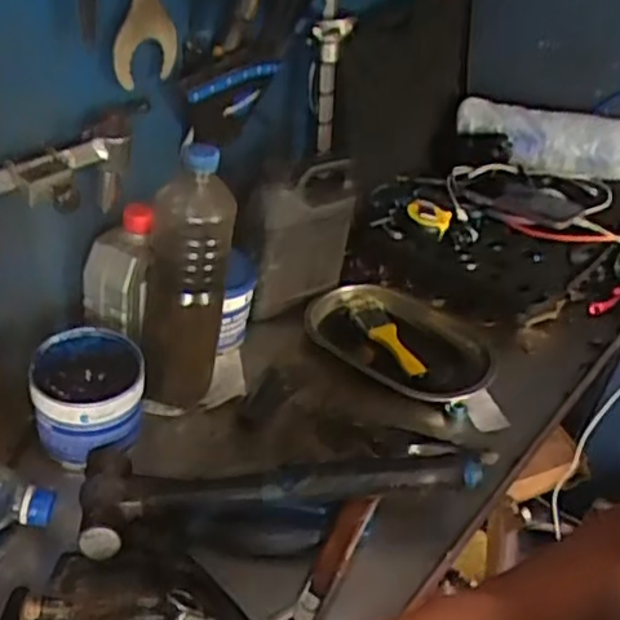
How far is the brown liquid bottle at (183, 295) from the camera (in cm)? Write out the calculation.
Edge pixels: (202, 142), (166, 411)
Real size ≈ 25.9 cm
Apparent size = sqrt((202 - 166)^2 + (411 - 142)^2) = 271 px
Focal length ≈ 760 px
Distance from the camera = focal length * real size / apparent size = 760 * 25.9 / 271 = 72.6 cm
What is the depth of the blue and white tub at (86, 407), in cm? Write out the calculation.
Edge pixels: (82, 327), (82, 470)
Real size ≈ 13.5 cm
Apparent size = 470 - 327 = 143 px
Distance from the camera = focal length * real size / apparent size = 760 * 13.5 / 143 = 71.7 cm
